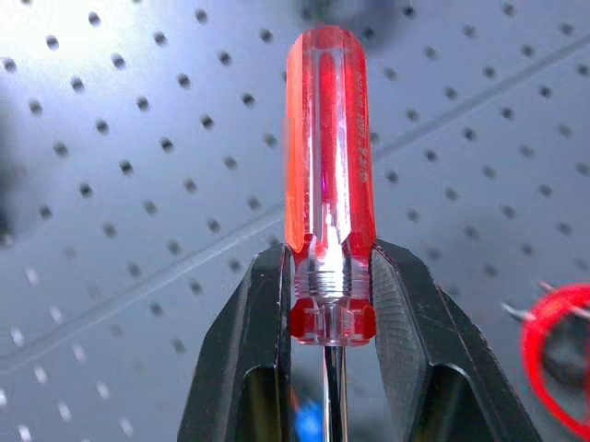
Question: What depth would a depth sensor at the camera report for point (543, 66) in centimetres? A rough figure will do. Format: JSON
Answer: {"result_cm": 22}

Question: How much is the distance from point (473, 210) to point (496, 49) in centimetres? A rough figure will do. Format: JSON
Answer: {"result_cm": 10}

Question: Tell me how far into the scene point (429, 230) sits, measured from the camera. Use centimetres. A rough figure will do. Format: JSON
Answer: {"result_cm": 22}

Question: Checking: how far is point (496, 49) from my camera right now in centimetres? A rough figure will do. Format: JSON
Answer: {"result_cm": 22}

